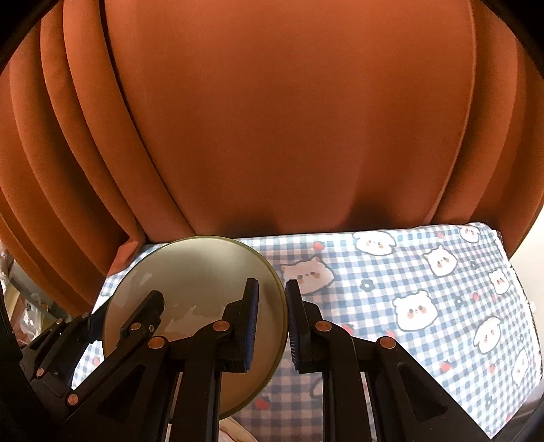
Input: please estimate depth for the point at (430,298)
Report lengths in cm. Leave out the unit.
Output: 31.5
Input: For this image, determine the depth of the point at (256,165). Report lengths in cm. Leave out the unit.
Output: 34.1
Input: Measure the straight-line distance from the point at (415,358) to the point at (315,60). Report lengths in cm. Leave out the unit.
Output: 48.4
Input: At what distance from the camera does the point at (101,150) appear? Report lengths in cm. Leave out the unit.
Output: 25.9
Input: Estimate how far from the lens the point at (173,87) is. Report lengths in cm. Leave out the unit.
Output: 22.7
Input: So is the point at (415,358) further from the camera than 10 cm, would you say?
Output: Yes.
